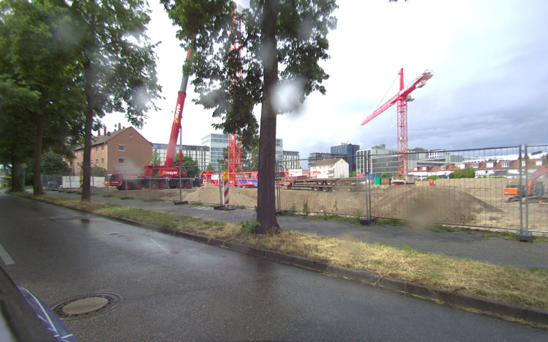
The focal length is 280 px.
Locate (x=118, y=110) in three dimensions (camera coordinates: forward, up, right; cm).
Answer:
(1848, 379, -985)

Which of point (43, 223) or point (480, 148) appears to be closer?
point (480, 148)

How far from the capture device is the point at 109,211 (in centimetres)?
1226

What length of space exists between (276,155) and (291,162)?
365cm

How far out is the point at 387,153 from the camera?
791 centimetres

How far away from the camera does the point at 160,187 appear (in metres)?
47.3

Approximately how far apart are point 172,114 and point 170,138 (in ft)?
15.1

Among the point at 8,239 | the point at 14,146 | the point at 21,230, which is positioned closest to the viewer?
the point at 8,239

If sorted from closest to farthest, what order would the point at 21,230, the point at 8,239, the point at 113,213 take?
1. the point at 8,239
2. the point at 21,230
3. the point at 113,213

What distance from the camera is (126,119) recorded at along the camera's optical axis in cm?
1805

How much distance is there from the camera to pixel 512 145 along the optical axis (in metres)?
6.16

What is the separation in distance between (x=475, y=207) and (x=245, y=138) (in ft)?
102

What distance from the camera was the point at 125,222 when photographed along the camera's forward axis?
33.1 feet

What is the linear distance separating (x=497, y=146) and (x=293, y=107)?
508 centimetres

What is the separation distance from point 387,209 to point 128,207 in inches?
952

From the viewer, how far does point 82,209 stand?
13.6m

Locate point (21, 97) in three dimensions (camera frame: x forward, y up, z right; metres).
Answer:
(19.81, 4.91, -17.26)

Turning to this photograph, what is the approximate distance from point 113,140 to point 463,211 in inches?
2419

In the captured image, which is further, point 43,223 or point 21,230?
point 43,223

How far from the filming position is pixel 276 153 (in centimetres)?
649

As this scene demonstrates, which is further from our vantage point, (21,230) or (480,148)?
(21,230)

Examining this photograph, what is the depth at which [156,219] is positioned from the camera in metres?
9.84

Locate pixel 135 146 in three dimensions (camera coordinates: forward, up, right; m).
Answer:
(63.04, 5.12, -29.78)
